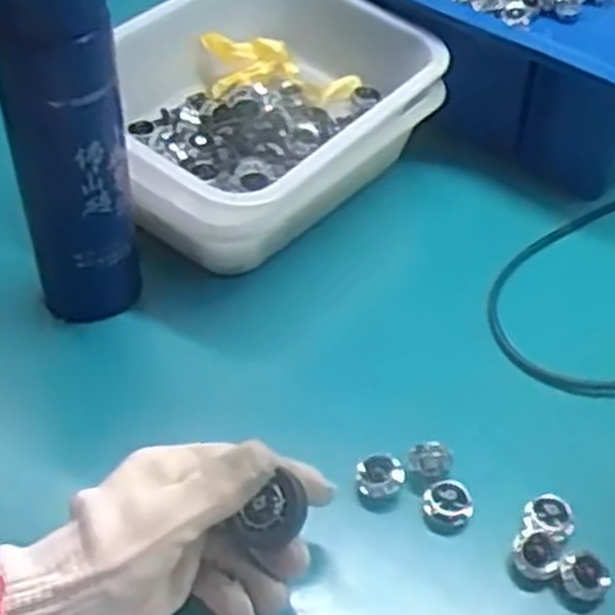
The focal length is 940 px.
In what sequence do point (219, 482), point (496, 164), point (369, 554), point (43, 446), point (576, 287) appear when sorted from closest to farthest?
point (219, 482) → point (369, 554) → point (43, 446) → point (576, 287) → point (496, 164)

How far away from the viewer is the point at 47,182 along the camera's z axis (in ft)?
1.829

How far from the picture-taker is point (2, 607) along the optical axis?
415mm

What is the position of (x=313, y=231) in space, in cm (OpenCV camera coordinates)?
(0.4, -5.4, 66.5)

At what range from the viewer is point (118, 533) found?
42.2 centimetres

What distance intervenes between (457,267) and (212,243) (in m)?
0.165

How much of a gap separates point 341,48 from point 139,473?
17.13 inches

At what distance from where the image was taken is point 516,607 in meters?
0.484

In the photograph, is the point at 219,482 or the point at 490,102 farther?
the point at 490,102

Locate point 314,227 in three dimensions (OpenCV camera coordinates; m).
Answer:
(0.005, -0.056, 0.666)

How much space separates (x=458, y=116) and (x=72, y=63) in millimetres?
325

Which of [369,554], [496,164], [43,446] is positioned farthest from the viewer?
[496,164]

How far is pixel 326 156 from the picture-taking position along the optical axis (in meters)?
0.602

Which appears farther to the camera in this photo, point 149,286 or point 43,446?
point 149,286

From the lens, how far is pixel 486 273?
0.637 m

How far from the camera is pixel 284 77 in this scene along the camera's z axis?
2.466 feet

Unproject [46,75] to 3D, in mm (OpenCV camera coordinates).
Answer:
(-139, -124, 505)

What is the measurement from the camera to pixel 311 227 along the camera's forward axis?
0.655 metres

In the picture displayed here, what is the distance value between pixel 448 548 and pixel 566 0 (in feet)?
1.998

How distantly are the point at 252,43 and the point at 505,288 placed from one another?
29.3cm

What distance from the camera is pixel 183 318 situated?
633mm

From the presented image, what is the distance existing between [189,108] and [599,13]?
450 millimetres

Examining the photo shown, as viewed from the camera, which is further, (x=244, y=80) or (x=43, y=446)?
(x=244, y=80)
